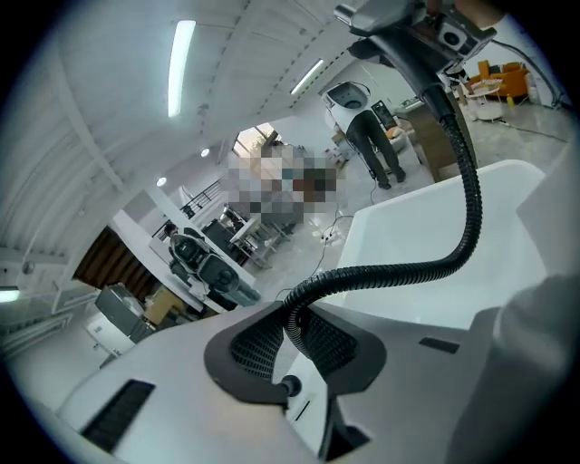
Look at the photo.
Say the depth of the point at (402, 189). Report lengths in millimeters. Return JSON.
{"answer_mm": 1378}
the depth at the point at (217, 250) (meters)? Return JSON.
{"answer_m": 2.145}
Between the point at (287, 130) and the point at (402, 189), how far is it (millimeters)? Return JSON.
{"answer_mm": 5258}
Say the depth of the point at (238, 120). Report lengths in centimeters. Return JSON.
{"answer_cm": 276.6}
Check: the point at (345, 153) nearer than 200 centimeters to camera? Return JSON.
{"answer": false}
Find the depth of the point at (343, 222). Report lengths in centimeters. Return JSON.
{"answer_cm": 184.4}
